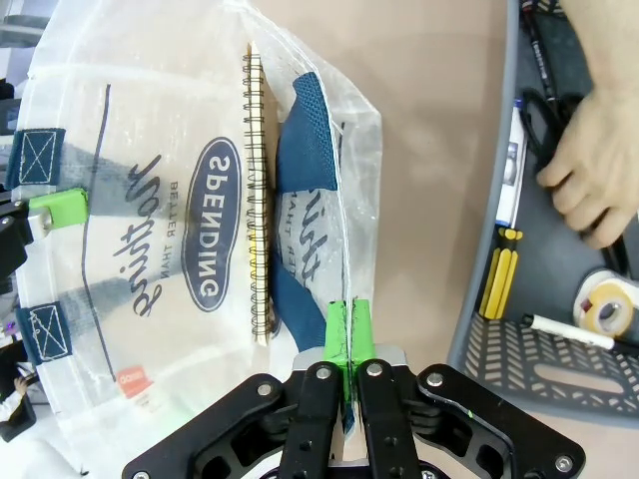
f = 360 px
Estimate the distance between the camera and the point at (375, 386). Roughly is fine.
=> 4 inches
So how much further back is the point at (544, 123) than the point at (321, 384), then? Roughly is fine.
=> 7 inches
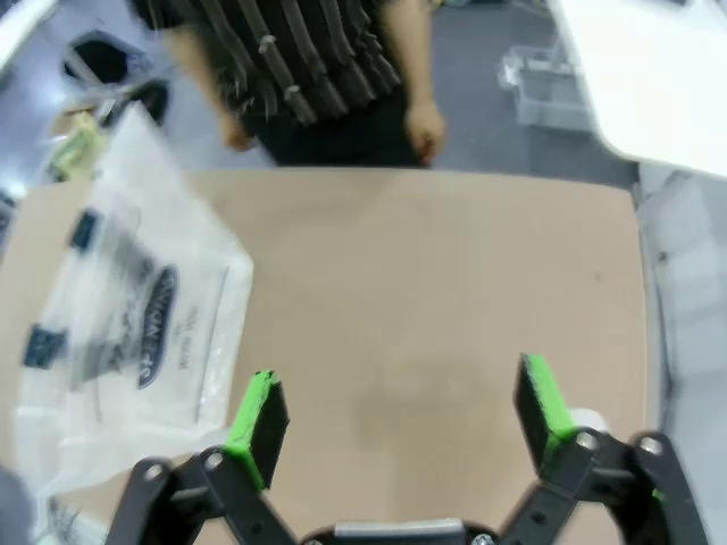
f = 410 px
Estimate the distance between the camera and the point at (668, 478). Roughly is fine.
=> 3 inches
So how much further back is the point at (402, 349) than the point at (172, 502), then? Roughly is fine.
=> 16 inches
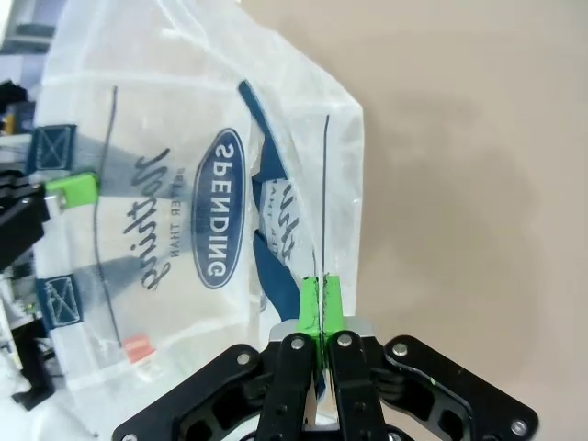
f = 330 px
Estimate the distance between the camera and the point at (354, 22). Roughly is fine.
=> 13 inches
